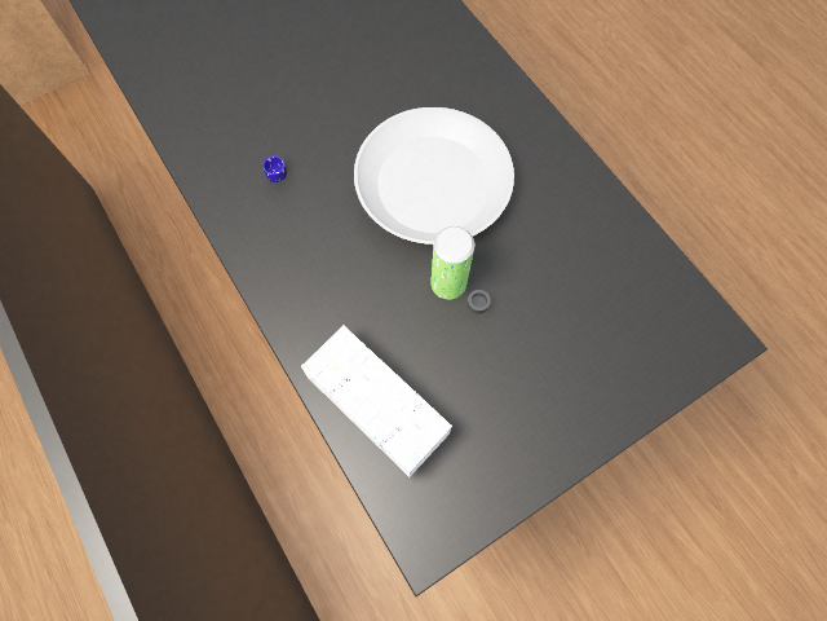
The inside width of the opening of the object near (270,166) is 3.0 centimeters.
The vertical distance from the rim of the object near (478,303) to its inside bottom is 1.1 centimeters.
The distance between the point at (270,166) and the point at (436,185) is 26.6 centimeters.
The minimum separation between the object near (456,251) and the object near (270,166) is 28.7 centimeters.
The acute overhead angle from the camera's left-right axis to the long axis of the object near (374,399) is 43 deg.
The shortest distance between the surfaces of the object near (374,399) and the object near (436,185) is 16.5 centimeters.
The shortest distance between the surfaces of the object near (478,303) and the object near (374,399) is 15.4 centimeters.
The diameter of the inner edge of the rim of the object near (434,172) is 23.7 centimeters.
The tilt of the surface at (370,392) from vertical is 90 deg.
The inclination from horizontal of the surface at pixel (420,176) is 0 deg.
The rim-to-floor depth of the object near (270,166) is 2.3 centimeters.
